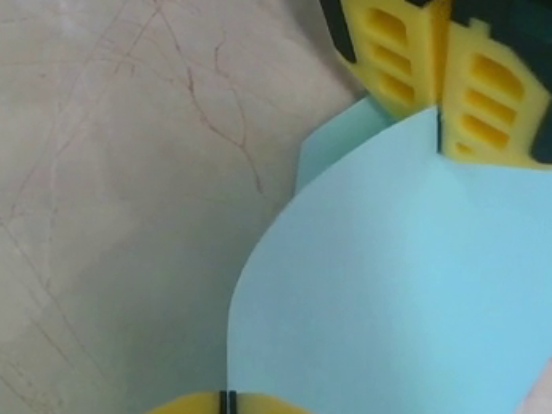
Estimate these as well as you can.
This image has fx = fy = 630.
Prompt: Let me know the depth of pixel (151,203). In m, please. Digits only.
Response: 0.135

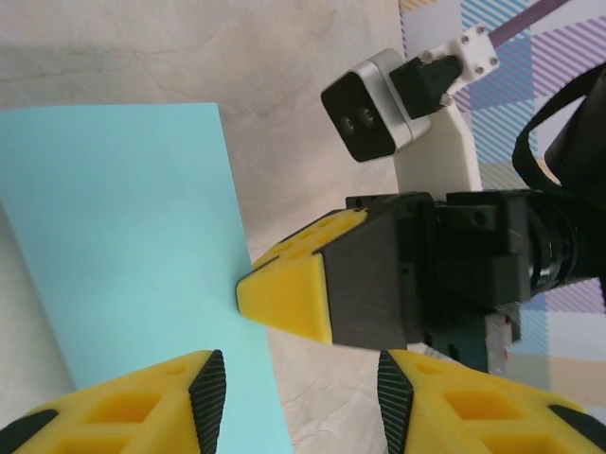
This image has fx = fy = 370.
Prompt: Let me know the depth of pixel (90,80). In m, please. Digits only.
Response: 0.151

